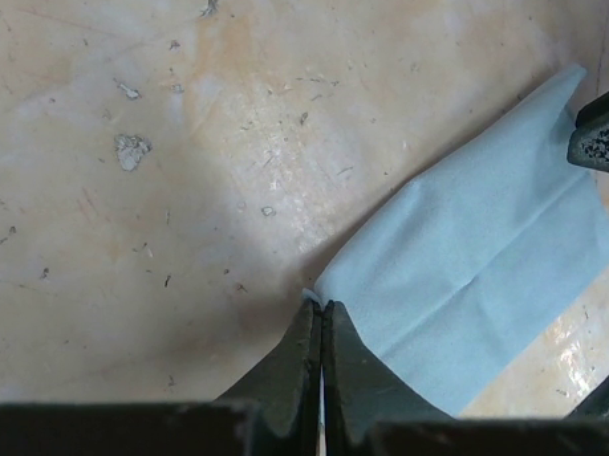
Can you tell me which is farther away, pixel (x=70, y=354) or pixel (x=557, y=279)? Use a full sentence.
Ranking pixel (x=70, y=354) and pixel (x=557, y=279) by depth, the farther comes out as pixel (x=557, y=279).
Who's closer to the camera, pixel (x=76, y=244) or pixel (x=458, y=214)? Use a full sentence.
Of pixel (x=76, y=244) and pixel (x=458, y=214), nearest the camera position is pixel (x=76, y=244).
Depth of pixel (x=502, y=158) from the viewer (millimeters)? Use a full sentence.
The image puts pixel (x=502, y=158) at a depth of 171 mm.
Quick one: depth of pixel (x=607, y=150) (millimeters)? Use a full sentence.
From the lens, pixel (x=607, y=150) is about 168 mm away.
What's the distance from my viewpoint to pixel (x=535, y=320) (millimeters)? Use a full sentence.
Pixel (x=535, y=320) has a depth from the camera of 185 mm.
